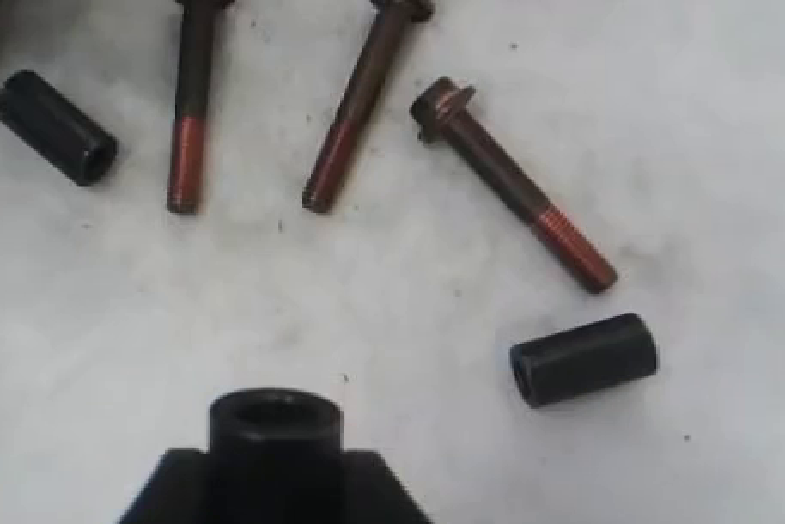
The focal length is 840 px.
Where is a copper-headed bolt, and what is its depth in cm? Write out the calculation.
Location: (440, 110)
Opposite edges: (427, 88), (582, 286)
Apparent size = √((582 - 427)² + (286 - 88)²) = 251 px
Real size ≈ 7.1 cm
Depth = focal length × real size / apparent size = 840 × 7.1 / 251 = 23.8 cm
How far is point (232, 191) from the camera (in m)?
0.25
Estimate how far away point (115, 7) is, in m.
0.26
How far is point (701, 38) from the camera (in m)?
0.25
